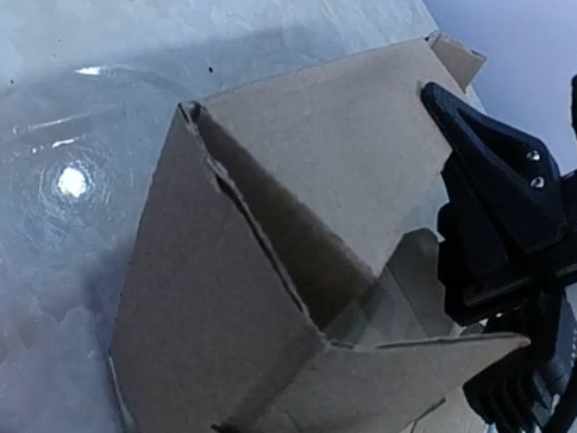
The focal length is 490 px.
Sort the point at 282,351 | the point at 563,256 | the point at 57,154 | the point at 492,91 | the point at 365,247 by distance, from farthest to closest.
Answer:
the point at 492,91, the point at 563,256, the point at 57,154, the point at 365,247, the point at 282,351

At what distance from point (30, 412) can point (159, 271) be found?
6.6 cm

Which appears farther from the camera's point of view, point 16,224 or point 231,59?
point 231,59

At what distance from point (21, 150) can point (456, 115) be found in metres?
0.161

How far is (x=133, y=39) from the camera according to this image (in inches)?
8.08

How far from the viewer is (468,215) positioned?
0.194 metres

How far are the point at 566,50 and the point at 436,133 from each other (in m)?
0.572

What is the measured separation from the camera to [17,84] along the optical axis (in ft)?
0.512

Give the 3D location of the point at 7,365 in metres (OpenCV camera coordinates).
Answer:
(-0.083, 0.042, 0.124)

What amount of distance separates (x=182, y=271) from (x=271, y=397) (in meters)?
0.033

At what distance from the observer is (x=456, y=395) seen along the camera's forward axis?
0.974ft

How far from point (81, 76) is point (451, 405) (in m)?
0.279

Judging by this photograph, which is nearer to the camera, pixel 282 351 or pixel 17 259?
pixel 282 351

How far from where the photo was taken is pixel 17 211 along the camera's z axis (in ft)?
0.470

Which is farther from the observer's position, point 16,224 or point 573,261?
point 573,261

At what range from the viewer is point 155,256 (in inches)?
4.33

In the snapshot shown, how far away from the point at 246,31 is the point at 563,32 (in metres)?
0.536

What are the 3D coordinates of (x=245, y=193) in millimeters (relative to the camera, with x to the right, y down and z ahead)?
(-8, -4, 94)

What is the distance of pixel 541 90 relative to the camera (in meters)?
0.637

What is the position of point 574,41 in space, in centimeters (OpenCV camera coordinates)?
(39.7, -25.1, 58.2)

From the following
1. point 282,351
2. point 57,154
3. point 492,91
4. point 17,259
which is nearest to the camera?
point 282,351

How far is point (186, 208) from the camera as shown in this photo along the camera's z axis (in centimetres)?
9.7

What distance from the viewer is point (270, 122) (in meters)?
0.103
